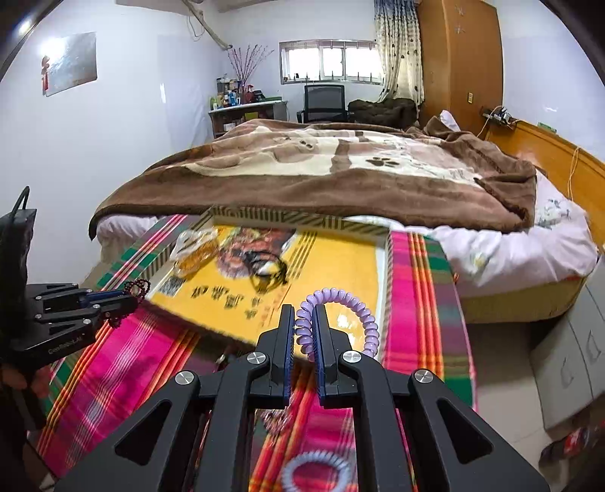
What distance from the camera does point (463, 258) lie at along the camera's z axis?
42.1 centimetres

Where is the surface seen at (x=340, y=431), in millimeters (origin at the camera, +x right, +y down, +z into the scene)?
(35, 156, 160)

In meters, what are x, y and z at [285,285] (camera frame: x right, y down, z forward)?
(-0.020, 0.041, 0.298)

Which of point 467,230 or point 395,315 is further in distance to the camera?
point 467,230

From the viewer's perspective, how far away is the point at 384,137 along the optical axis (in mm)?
1294

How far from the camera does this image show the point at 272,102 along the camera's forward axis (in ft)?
6.322

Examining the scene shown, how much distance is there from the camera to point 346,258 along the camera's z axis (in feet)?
1.098

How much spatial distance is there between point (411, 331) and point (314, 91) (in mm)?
2564

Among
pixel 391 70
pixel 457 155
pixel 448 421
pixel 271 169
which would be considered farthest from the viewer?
pixel 391 70

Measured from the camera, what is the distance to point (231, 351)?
0.230 metres

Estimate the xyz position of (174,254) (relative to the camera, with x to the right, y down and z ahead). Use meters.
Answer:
(-0.188, 0.001, 0.312)

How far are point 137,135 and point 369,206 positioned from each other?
1.688 meters

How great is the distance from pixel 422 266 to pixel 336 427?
0.835 ft

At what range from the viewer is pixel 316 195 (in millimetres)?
609

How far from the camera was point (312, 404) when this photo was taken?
183mm

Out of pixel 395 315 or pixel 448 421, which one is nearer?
pixel 448 421

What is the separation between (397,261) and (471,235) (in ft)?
1.025

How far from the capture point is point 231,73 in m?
2.013

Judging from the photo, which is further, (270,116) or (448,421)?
(270,116)

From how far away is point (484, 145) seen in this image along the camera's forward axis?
3.105 feet

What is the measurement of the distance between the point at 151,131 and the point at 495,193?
2153 millimetres

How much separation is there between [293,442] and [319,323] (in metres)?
0.142

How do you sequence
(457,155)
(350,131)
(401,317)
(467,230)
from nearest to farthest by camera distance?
(401,317)
(467,230)
(457,155)
(350,131)
